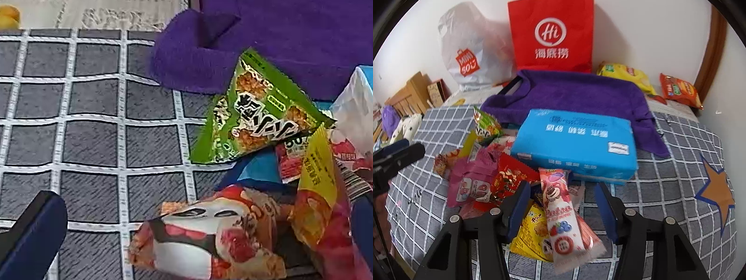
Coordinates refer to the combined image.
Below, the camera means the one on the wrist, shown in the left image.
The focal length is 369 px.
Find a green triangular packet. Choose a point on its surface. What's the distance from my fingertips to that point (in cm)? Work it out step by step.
Where the fingertips would meet: pixel (208, 188), depth ≈ 13.1 cm
Green triangular packet: pixel (253, 114), depth ≈ 21.4 cm
Ahead = object depth - fingertip depth = 21.4 - 13.1 = 8.3 cm
Right of the fingertips ≈ 2.6 cm
Down from the fingertips ≈ -2.2 cm
Straight-line distance = √(ahead² + right² + down²) = √(8.3² + 2.6² + (-2.2)²) = 9.0 cm
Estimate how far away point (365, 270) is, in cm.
13.7
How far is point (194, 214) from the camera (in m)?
0.163
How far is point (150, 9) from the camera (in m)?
0.354
